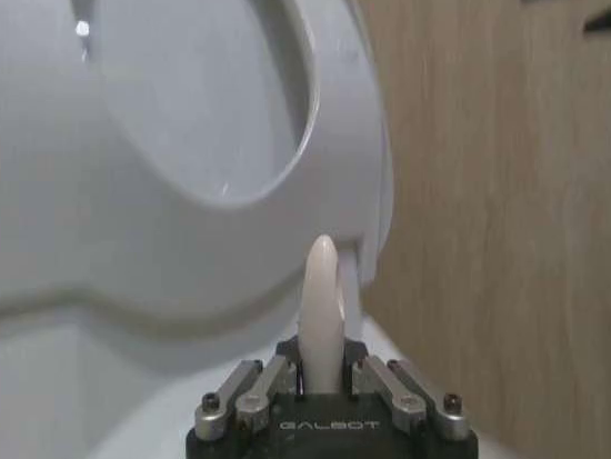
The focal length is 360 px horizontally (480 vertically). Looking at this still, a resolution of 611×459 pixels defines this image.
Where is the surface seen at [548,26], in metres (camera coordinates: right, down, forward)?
(0.344, -0.216, 0.507)

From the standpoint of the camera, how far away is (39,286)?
0.707ft

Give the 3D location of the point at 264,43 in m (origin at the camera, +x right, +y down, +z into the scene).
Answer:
(-0.046, -0.152, 0.393)

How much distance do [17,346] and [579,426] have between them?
2.028ft

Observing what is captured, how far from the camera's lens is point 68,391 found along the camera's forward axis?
228 mm

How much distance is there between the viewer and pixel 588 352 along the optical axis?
1.530 feet

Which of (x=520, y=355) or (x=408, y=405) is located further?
(x=520, y=355)

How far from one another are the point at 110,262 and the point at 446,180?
0.551 meters

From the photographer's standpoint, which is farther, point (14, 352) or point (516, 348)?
point (516, 348)

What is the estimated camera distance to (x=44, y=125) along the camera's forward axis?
0.687 feet

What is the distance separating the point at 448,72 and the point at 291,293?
1.524 feet

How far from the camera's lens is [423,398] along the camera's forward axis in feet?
0.435

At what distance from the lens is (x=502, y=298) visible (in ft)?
1.815

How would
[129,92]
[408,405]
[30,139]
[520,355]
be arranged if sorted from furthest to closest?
[520,355] > [129,92] > [30,139] > [408,405]

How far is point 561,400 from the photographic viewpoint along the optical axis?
1.606 feet

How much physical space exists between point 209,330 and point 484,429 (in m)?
0.493

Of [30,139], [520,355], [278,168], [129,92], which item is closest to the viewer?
[30,139]

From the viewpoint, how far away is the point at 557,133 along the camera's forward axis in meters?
0.498

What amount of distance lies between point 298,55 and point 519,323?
440mm

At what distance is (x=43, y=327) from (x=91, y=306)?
27 millimetres

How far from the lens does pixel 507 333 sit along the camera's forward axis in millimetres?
548

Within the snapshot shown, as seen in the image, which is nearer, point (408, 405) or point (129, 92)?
point (408, 405)

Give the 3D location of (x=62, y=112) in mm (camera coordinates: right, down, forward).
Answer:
(-147, -53, 215)
